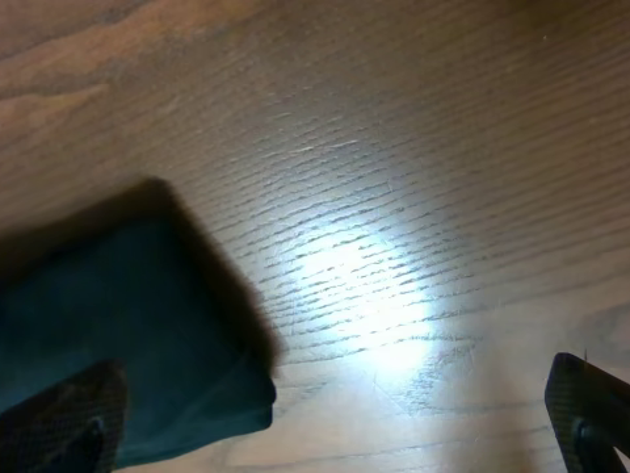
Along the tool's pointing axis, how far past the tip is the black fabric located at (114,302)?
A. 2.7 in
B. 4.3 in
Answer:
B. 4.3 in
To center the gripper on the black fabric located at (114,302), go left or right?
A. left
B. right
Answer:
A. left
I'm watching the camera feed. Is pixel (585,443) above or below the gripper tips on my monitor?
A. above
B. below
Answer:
B. below
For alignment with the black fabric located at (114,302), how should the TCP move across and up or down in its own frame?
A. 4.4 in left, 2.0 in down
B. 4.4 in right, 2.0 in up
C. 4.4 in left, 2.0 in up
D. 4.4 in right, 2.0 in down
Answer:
A. 4.4 in left, 2.0 in down
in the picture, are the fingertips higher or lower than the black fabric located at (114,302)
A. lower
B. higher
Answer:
A. lower
